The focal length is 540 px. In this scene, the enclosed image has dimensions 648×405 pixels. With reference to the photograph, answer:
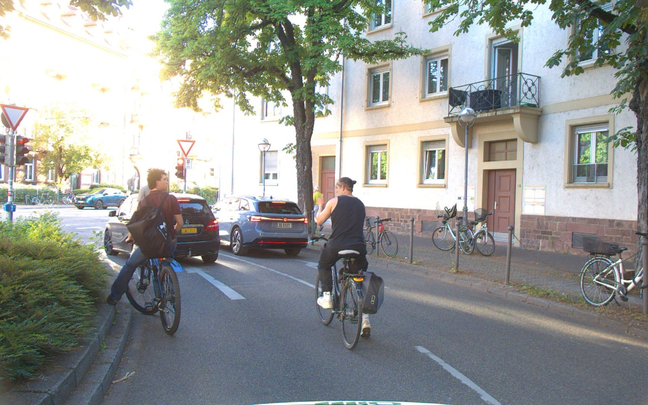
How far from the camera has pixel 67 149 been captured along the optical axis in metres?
46.6

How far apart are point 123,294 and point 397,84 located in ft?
54.7

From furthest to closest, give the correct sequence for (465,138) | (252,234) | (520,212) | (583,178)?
(465,138), (520,212), (583,178), (252,234)

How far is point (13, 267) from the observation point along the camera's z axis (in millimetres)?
4933

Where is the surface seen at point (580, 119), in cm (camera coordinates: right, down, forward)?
(681, -204, 1478)

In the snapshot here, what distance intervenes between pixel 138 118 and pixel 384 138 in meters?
47.8

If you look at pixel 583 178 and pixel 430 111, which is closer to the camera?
pixel 583 178

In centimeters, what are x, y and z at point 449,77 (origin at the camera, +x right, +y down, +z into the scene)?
(423, -408, 1925)

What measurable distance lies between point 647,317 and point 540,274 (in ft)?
12.2

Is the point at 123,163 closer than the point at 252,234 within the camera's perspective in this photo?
No

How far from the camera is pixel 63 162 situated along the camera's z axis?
155 ft

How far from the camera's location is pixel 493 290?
31.8 ft

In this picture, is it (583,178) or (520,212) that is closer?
(583,178)

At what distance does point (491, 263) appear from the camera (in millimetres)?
12685

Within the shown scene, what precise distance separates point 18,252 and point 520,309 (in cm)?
649

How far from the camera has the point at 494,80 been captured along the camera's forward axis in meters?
17.9

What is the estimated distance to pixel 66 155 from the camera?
47991 mm

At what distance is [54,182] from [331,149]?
38421 millimetres

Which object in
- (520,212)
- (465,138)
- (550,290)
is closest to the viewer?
(550,290)

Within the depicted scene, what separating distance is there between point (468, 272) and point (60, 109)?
46589mm

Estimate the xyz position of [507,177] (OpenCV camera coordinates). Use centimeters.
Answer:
(570, -65, 1743)

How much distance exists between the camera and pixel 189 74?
2124 centimetres

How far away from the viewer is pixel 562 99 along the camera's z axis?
1537cm
